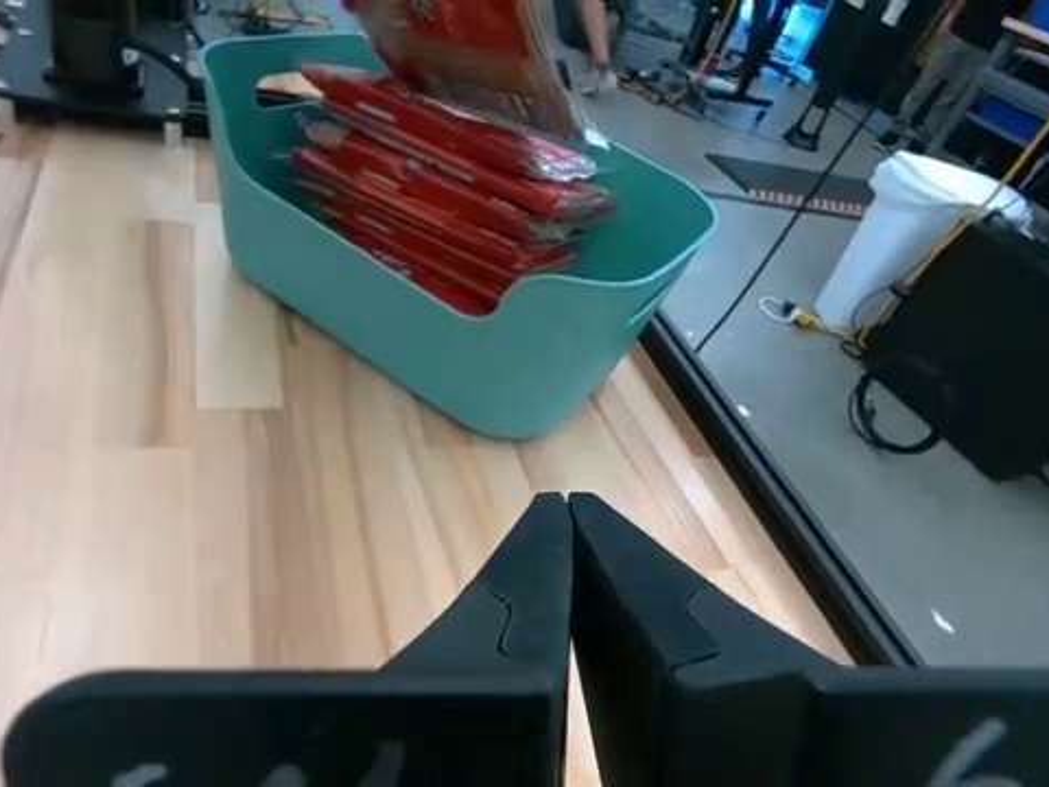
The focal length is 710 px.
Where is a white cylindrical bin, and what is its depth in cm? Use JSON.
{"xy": [927, 189], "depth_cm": 209.5}
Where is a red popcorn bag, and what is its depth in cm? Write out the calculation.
Position in the image: (363, 90)
Endpoints: (302, 68), (583, 178)
Span in the image = sqrt((583 - 302)^2 + (178 - 68)^2) = 302 px
Physical span ≈ 17.7 cm
Distance from the camera = focal length * physical span / span in the image = 710 * 17.7 / 302 = 41.6 cm
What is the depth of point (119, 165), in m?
0.49
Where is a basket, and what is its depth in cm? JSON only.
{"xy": [508, 368], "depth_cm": 34.8}
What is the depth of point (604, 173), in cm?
45.1
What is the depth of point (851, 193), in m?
3.77
